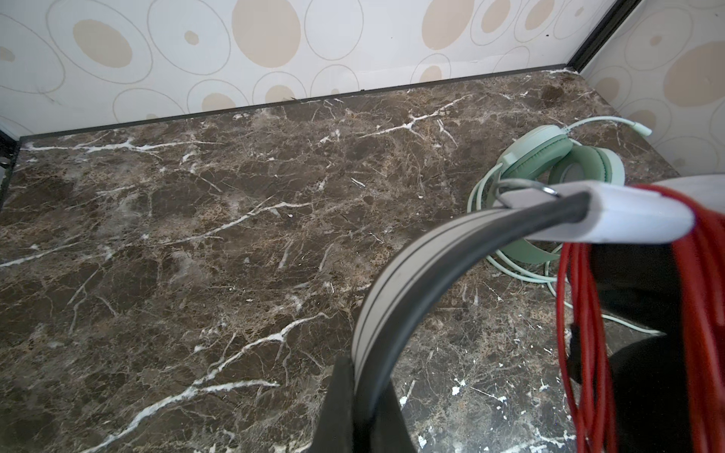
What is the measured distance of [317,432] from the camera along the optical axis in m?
0.062

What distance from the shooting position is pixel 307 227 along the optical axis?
0.367m

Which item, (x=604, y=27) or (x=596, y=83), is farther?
(x=596, y=83)

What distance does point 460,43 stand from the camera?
1.749ft

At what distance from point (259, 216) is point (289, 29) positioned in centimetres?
29.2

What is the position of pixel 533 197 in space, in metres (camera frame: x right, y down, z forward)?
(0.058, -0.009, 0.085)

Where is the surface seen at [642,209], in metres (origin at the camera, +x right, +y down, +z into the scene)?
(0.082, -0.005, 0.074)

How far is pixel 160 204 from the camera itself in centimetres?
35.9

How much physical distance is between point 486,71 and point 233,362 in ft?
2.427

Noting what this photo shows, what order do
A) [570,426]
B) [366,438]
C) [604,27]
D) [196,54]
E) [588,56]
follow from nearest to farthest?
1. [366,438]
2. [570,426]
3. [196,54]
4. [604,27]
5. [588,56]

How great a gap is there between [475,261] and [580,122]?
0.669 m

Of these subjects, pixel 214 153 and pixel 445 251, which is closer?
pixel 445 251

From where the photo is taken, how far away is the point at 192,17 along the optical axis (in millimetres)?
361

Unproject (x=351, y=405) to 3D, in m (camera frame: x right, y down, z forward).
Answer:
(-0.002, 0.043, 0.065)

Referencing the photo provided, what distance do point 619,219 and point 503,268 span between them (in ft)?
1.064

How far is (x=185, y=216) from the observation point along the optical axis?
354 millimetres

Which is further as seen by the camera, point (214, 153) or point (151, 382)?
point (214, 153)

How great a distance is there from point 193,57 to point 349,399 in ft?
1.681

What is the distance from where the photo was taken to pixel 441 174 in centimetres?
43.6

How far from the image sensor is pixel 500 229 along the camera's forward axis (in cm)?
7.3

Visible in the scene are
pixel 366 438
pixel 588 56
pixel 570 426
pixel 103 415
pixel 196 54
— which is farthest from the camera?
pixel 588 56

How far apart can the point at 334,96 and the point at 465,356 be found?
470 mm

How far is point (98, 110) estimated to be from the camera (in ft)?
1.350
